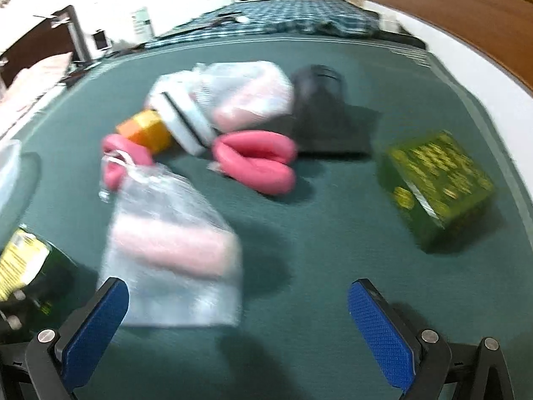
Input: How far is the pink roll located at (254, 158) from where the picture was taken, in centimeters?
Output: 18.5 centimeters
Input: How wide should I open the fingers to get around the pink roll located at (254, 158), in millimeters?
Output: 49 millimeters
